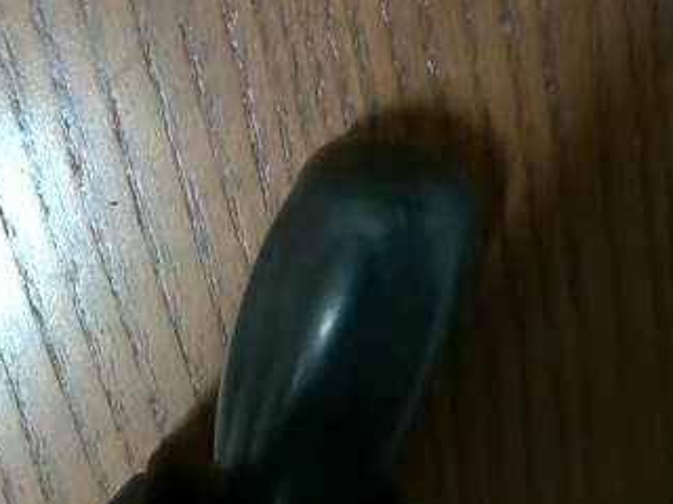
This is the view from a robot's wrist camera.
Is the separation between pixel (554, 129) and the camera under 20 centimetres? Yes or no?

yes

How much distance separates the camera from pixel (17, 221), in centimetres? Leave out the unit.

8.2

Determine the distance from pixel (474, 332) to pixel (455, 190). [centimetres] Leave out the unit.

2.3

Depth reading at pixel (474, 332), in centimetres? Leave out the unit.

9.2

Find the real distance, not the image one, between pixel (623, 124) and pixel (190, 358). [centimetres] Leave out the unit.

6.1

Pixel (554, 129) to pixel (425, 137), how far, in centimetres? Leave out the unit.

1.5

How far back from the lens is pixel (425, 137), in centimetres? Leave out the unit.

8.4

